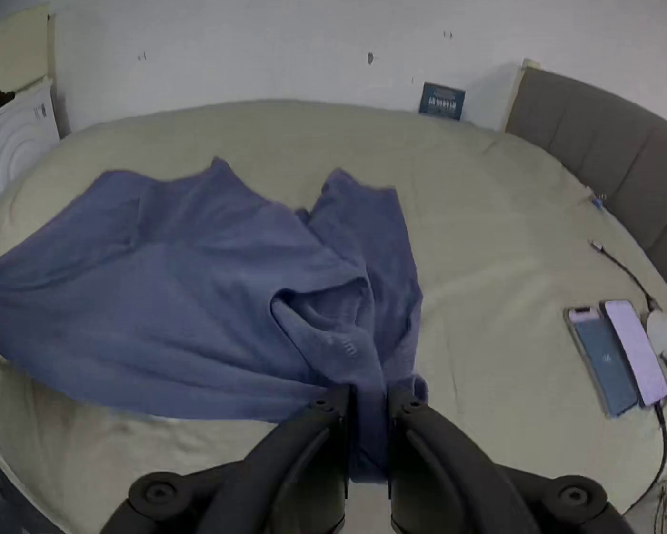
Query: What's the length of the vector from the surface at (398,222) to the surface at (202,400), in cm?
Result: roughly 25.2 centimetres
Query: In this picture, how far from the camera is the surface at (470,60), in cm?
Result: roughly 74.9 centimetres
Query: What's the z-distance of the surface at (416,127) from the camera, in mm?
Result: roughly 666 millimetres
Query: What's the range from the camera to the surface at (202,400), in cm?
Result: roughly 16.3 centimetres
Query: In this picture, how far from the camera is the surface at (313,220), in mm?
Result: roughly 293 millimetres
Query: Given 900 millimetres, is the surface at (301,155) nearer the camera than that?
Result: yes
